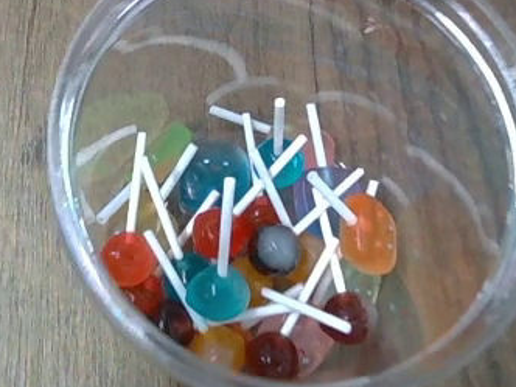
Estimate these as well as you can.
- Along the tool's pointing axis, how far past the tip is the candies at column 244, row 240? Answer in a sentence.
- In the pointing direction, the distance still to close between the jaws and the candies at column 244, row 240 is 5.9cm.
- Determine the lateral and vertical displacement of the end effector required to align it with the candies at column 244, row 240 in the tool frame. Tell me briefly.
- Move 0.5cm to the left and 2.6cm down.
